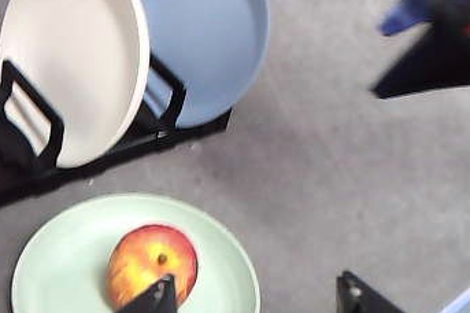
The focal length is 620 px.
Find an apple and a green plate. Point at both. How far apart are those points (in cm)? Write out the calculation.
Apple: at (155, 250), depth ≈ 50.0 cm
Green plate: at (58, 287), depth ≈ 51.5 cm
Offset across the image ≈ 8.9 cm
Depth offset = 51.5 - 50.0 = 1.5 cm
Distance = √(offset across the image² + depth offset²) = √(8.9² + 1.5²) = 9.0 cm
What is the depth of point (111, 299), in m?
0.518
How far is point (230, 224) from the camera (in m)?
0.621
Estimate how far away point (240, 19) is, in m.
0.665
